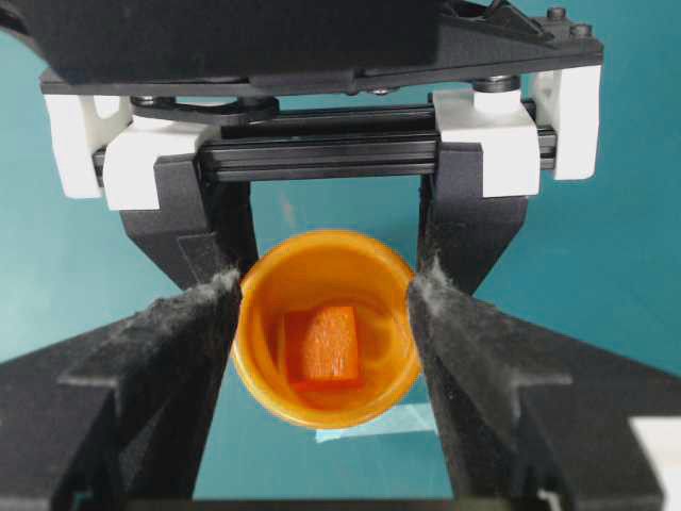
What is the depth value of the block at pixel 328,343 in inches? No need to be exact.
7
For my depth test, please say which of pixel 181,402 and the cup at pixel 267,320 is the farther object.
cup at pixel 267,320
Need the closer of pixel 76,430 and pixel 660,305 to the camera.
pixel 76,430
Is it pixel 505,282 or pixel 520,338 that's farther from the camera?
pixel 505,282
